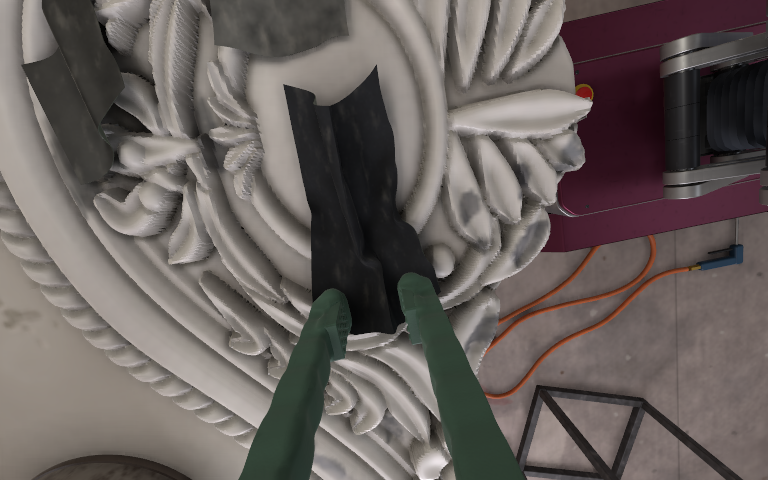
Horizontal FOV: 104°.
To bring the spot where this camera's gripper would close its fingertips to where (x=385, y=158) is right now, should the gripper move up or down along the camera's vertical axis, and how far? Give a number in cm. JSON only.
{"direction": "up", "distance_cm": 8.3}

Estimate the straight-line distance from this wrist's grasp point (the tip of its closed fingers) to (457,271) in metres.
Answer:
0.06

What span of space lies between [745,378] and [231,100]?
1.75 m

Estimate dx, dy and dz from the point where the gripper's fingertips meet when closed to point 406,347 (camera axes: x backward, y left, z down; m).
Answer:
(-0.031, -0.020, 0.036)

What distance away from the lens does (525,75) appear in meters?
0.18

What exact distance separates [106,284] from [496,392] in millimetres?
1157

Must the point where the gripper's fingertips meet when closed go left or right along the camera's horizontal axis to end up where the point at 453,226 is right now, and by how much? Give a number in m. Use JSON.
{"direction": "right", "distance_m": 0.050}

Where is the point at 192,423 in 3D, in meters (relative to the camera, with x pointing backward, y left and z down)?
(-0.232, 0.148, 0.142)

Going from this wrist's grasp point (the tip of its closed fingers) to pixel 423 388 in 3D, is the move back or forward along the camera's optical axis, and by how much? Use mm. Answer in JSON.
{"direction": "forward", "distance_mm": 40}

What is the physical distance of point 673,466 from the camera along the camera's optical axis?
1.14 meters

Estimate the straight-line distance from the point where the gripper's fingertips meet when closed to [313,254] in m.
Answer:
0.05

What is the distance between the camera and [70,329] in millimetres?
215

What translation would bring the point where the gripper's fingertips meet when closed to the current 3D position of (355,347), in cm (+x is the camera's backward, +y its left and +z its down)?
(-3.1, 1.4, 3.6)

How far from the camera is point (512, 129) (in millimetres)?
175

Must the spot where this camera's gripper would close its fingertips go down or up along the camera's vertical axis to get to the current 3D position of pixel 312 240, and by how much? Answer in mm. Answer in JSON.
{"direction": "up", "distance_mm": 36}

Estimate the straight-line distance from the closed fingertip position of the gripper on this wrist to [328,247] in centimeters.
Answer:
4.5

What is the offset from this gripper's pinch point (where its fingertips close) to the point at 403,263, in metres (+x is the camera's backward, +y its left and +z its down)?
(-0.017, -0.018, -0.021)

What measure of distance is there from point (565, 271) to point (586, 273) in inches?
2.80

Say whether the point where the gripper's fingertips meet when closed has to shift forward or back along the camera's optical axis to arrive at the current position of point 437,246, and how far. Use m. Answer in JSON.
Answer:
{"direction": "forward", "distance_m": 0.024}

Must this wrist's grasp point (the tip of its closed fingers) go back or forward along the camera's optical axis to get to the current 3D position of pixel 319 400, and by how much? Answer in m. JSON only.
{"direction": "back", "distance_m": 0.069}
